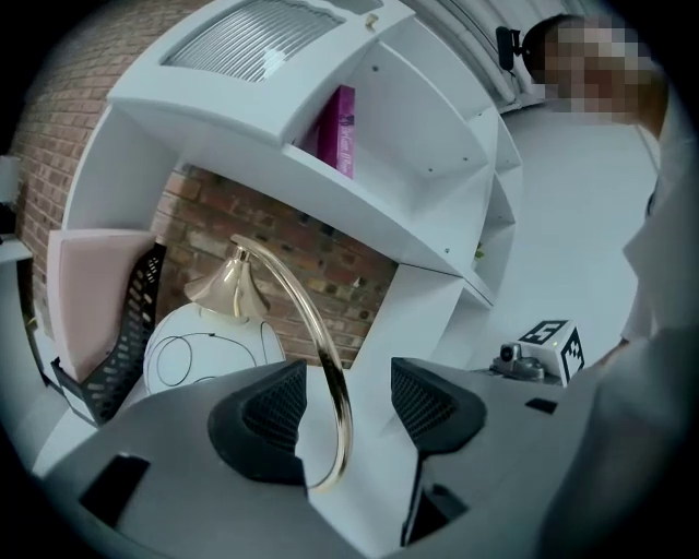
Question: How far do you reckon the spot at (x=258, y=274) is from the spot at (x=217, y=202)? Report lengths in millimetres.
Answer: 235

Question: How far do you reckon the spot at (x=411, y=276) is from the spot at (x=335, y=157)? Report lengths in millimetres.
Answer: 363

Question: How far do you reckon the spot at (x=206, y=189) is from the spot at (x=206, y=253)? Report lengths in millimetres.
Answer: 179

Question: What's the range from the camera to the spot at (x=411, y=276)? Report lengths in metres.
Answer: 0.467

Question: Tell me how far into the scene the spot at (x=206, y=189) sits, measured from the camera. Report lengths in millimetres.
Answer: 330

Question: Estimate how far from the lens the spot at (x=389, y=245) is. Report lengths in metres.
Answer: 0.373

